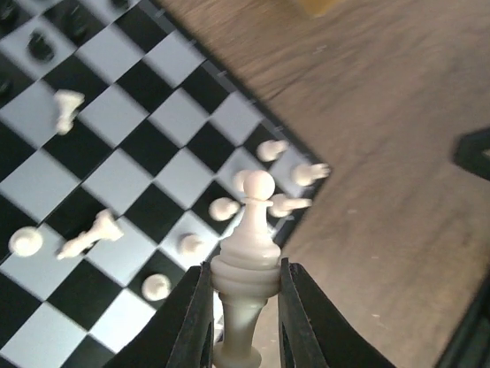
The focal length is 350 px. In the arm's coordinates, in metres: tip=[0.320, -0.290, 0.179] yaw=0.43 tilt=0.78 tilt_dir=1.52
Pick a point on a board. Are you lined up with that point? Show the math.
Board: pixel (168, 125)
Where the gripper would land if lowered straight down: (246, 284)
Offset right in the picture ≈ 0.005 m (as if seen from straight overhead; perspective puts the point's pixel left of the landing spot)
Offset up in the picture ≈ 0.093 m
Picture right, in the arm's axes = (cos(yaw), sin(yaw)) = (cos(0.43), sin(0.43)) = (0.909, 0.417)
Picture up, in the arm's axes = (-sin(yaw), cos(yaw)) = (-0.417, 0.909)
Move = offset right * picture right + offset up * picture up = 0.005 * (0.909, 0.417) + 0.093 * (-0.417, 0.909) = (-0.034, 0.087) m
Goal = tip + move = (0.320, -0.290) + (-0.034, 0.087) = (0.286, -0.203) m
Distance to move = sqrt((-0.034)^2 + 0.087^2) = 0.093 m
Lined up (within 0.02 m)? 0.093 >= 0.02, so no
